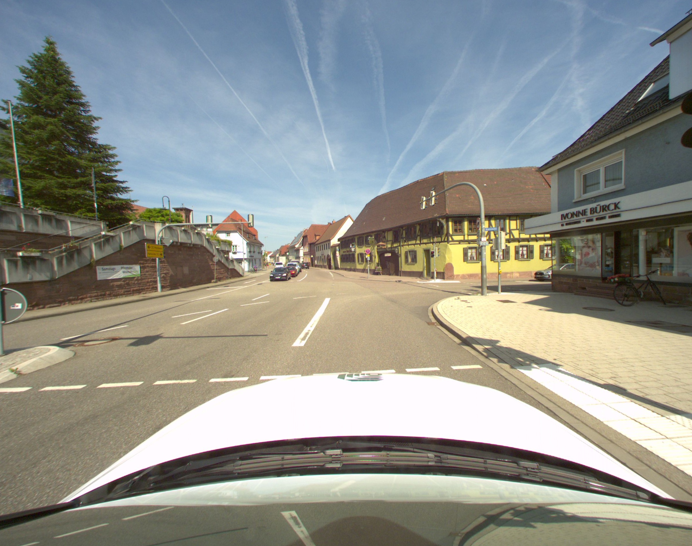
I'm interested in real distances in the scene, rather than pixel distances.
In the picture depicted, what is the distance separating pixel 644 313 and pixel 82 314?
20.2 meters

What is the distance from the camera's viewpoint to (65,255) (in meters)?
14.4

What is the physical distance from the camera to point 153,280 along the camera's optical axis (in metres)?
21.4

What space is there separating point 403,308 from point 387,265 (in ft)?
87.0

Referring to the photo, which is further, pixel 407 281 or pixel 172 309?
pixel 407 281

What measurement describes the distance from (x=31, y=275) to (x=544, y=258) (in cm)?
3793

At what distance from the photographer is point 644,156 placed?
267cm

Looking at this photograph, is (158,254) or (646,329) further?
(158,254)

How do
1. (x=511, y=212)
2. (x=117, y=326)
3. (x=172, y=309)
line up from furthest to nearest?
1. (x=511, y=212)
2. (x=172, y=309)
3. (x=117, y=326)

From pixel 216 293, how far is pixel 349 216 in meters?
42.3

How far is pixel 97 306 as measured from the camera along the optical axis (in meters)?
14.3

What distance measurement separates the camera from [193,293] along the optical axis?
21.9 m

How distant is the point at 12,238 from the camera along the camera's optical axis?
581 inches

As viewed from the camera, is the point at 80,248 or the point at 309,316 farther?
the point at 80,248

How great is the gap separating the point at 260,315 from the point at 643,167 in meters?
9.40

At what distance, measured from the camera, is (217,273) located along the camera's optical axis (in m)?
33.3

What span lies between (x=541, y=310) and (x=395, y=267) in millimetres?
26944

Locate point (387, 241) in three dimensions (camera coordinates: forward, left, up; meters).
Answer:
(35.72, -5.55, 4.16)

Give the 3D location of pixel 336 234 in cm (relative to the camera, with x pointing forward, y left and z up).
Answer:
(5759, 175, 807)

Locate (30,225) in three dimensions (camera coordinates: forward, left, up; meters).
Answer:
(15.42, 16.97, 2.56)

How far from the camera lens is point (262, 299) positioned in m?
14.9

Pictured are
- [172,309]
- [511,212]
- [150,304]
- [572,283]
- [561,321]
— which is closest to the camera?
[561,321]

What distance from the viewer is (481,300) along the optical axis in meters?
11.2
